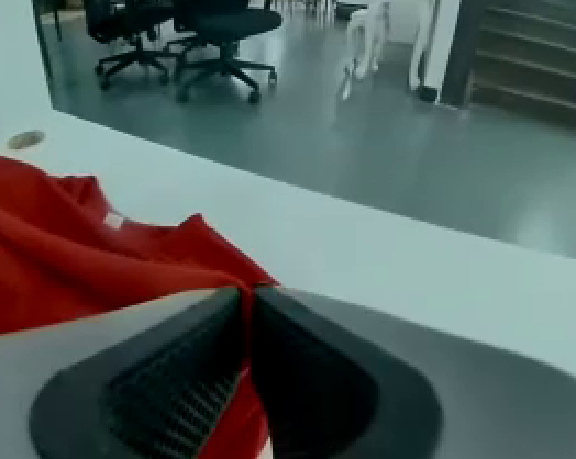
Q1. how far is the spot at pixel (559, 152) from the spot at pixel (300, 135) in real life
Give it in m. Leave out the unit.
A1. 1.40

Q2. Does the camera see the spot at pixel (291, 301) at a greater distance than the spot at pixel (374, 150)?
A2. no

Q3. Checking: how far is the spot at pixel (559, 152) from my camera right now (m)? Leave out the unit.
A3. 1.51

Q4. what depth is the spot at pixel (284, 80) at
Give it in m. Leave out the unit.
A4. 2.00

